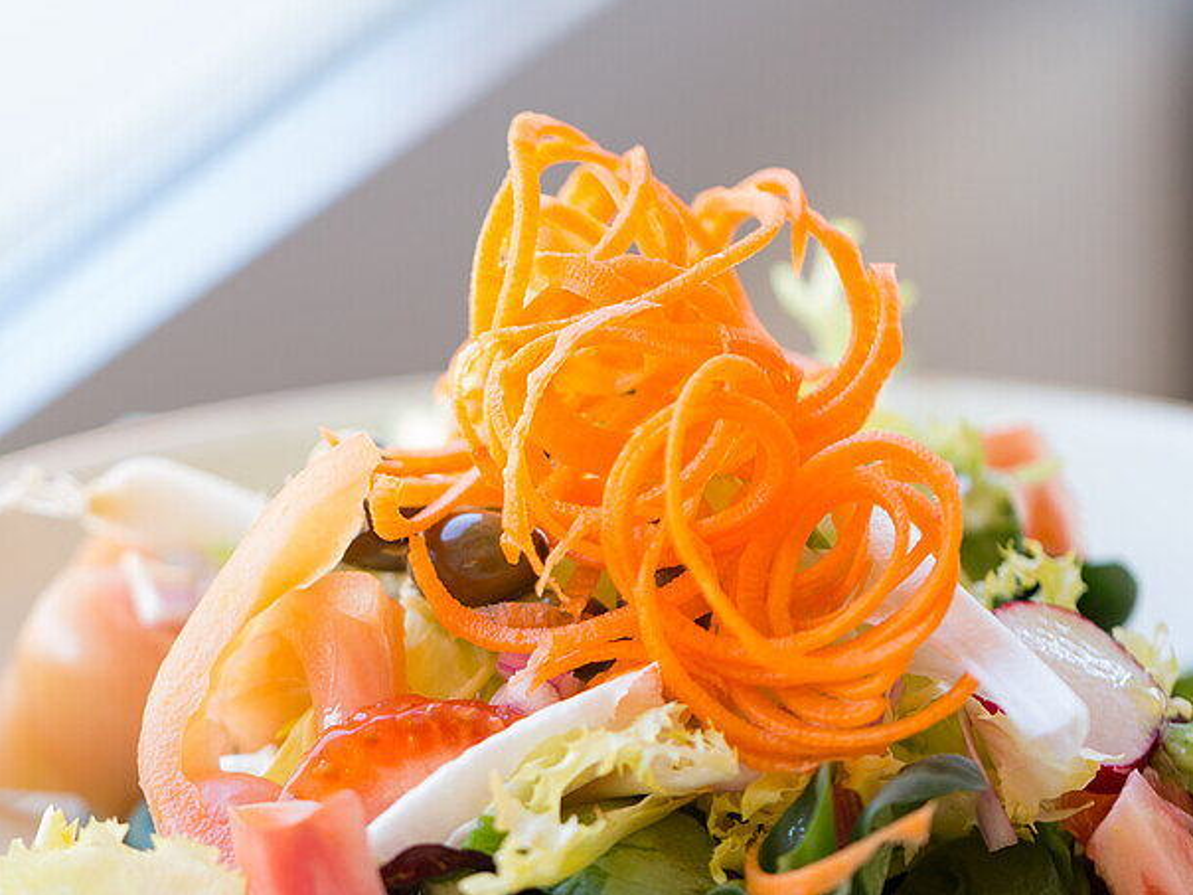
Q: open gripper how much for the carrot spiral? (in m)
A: 0.072
